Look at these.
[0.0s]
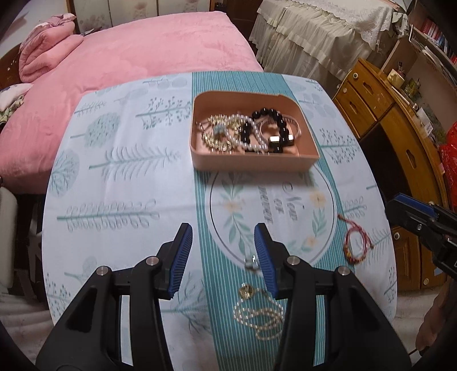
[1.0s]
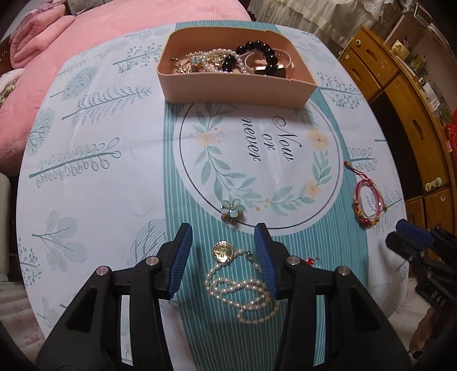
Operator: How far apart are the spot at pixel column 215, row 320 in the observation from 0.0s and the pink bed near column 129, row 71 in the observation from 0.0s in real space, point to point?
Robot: My estimate is 0.839 m.
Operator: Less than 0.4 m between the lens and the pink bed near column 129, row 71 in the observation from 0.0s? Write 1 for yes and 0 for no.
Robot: 0
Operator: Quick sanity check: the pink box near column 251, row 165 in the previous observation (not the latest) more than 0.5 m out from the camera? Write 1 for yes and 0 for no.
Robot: 0
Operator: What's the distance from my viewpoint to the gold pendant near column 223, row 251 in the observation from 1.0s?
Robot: The gold pendant near column 223, row 251 in the observation from 1.0s sits about 0.146 m away.
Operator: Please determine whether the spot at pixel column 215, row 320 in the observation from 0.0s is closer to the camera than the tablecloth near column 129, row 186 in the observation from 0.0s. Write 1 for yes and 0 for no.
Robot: 1
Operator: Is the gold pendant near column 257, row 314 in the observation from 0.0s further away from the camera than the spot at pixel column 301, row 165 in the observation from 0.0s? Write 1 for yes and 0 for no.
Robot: 0
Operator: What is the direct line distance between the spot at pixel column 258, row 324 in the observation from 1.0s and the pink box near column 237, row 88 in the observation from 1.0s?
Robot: Somewhere around 0.247 m.
